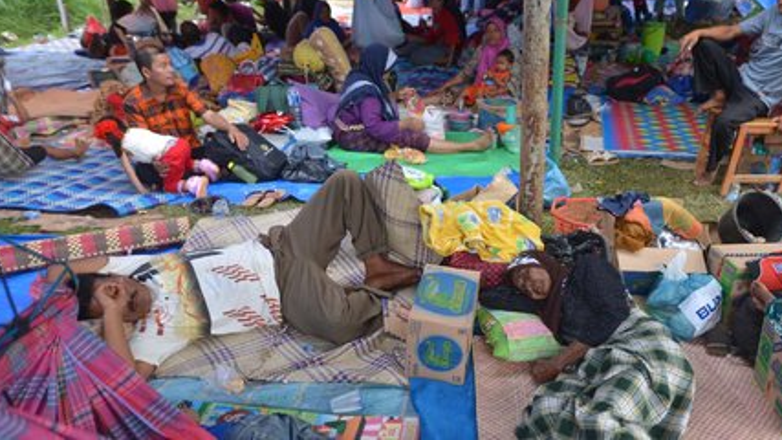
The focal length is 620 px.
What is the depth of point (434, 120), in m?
6.188
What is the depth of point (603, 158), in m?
5.723
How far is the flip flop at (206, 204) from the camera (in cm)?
460.2
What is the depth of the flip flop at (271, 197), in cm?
474.6
